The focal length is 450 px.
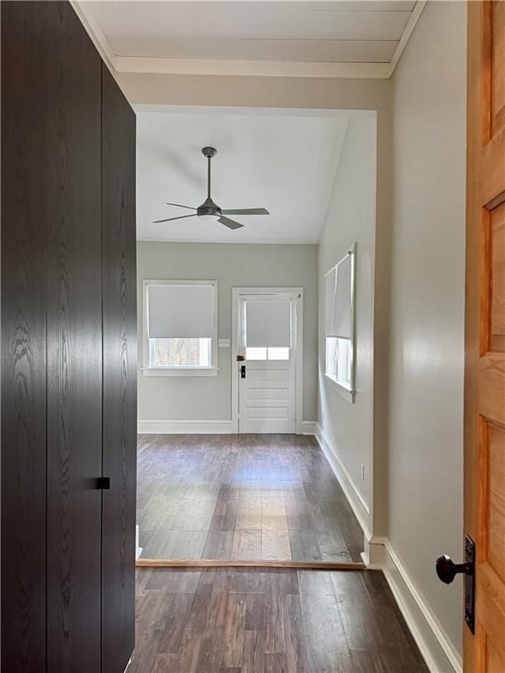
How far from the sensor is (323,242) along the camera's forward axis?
19.0 ft

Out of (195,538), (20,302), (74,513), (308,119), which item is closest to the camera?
(20,302)

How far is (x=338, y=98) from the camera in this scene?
8.38ft

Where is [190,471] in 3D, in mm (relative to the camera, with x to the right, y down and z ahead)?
(-627, 1375, 4551)

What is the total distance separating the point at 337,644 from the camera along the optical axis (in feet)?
6.52

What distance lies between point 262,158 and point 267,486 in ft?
10.5

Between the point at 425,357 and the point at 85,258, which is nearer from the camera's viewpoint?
the point at 85,258

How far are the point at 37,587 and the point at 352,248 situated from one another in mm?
3102

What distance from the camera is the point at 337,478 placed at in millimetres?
4289

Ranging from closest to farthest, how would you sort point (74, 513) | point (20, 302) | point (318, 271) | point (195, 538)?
point (20, 302)
point (74, 513)
point (195, 538)
point (318, 271)

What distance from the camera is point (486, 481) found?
86 centimetres

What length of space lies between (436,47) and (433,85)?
150 millimetres

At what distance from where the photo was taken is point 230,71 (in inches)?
98.7

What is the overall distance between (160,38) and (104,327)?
172cm

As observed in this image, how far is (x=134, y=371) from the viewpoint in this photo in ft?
6.09

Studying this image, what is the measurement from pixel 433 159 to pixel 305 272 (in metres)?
4.40

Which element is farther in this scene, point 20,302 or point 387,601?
point 387,601

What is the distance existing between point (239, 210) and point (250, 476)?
2.55 metres

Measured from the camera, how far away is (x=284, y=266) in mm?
6383

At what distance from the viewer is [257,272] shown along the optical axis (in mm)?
6395

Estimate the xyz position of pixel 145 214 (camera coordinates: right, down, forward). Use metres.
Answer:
(-1.34, -1.54, 5.66)

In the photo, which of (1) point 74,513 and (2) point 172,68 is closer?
(1) point 74,513

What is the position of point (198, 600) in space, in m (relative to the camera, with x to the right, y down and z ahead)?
(-0.28, 1.36, 2.31)
